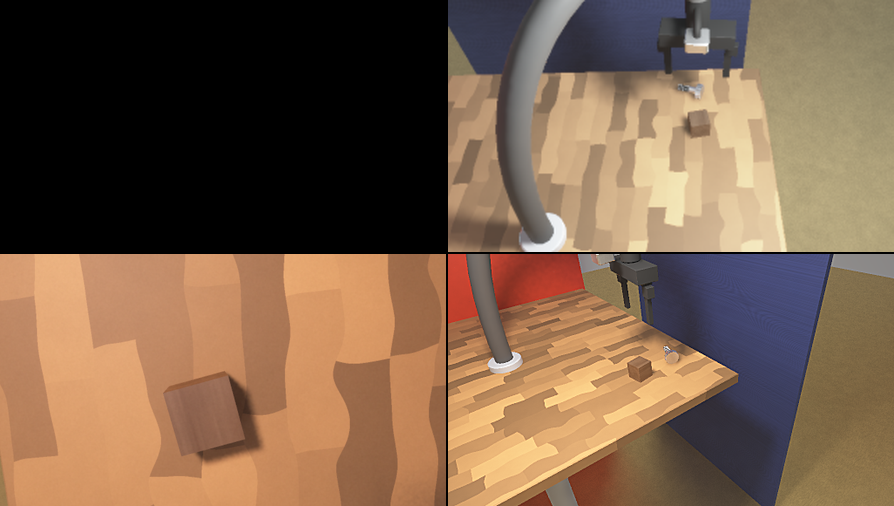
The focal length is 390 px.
Q1. Checking: how far is the cube at (x=203, y=413) from my camera right now (centimeters)?
A1. About 25.7cm

Q2. Looking at this photo, what's the depth of the spot at pixel (x=363, y=406) (centimeters)?
A2. About 30.7cm

Q3. What's the depth of the spot at pixel (x=335, y=442) in this frame (centimeters)?
A3. About 30.8cm

Q4. Please give distance of the spot at pixel (x=358, y=374) from the cube at (x=203, y=413). Report lengths in centimeters.
A4. About 12.8cm

